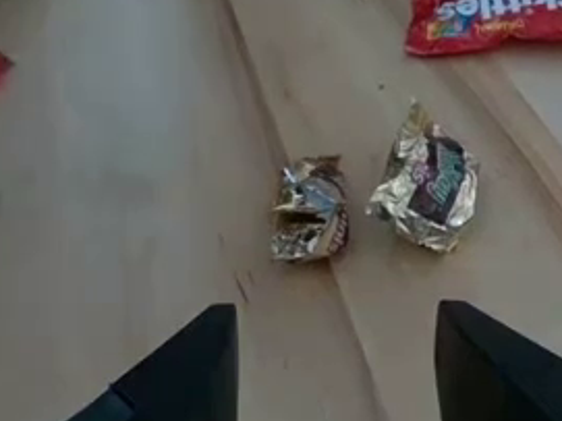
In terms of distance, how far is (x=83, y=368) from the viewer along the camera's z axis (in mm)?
221

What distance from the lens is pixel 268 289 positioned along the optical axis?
228 mm

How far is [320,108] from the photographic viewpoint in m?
0.278

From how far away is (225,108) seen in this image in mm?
288

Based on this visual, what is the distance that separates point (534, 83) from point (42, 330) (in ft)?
0.676

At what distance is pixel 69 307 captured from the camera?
0.779 ft

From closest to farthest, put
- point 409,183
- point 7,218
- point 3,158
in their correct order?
point 409,183 < point 7,218 < point 3,158

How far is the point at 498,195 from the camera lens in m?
0.235

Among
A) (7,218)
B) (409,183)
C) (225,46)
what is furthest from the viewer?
(225,46)

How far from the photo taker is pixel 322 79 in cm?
28.9

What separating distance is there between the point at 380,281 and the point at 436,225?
1.01 inches

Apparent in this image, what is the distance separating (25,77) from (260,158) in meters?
0.140

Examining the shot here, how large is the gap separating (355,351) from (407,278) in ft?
0.100

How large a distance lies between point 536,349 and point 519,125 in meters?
0.184

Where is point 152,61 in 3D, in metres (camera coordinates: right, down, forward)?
(-0.061, -0.071, 0.318)

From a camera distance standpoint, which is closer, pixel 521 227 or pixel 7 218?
pixel 521 227

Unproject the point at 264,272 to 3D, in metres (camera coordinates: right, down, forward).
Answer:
(-0.006, 0.021, 0.233)

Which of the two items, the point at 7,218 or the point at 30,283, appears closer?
the point at 30,283

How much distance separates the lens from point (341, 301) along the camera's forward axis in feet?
0.722

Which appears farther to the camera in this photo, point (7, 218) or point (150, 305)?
point (7, 218)

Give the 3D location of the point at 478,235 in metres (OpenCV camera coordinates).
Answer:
(0.065, 0.008, 0.227)

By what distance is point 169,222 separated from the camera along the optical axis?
0.832 ft

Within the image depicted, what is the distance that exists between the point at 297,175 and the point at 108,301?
0.080 m
